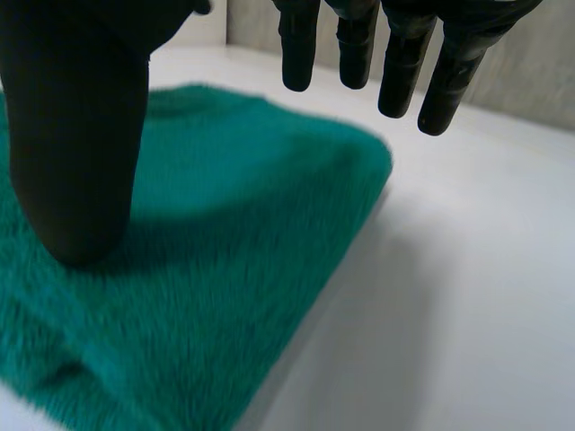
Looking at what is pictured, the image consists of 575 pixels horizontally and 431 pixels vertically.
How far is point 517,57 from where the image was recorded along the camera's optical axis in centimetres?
50.7

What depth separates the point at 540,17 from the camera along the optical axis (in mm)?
477

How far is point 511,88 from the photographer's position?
524 mm

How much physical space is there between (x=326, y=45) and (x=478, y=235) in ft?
1.86

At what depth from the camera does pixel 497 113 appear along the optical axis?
545 millimetres

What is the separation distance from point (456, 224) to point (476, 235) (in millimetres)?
16

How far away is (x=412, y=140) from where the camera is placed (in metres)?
0.40

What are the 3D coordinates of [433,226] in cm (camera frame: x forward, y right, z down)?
(25.4, 10.7, 1.0)

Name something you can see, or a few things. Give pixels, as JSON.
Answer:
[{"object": "towel", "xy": [207, 260]}]

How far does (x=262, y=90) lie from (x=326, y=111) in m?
0.12

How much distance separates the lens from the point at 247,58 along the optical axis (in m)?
0.72

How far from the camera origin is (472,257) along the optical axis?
0.23 metres

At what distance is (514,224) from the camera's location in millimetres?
268

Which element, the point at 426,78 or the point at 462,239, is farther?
the point at 426,78

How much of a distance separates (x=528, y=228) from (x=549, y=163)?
0.17m

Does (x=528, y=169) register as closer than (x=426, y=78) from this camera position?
Yes

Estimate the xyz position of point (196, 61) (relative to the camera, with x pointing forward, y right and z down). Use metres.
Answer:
(0.643, -0.161, -0.276)

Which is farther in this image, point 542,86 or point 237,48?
point 237,48
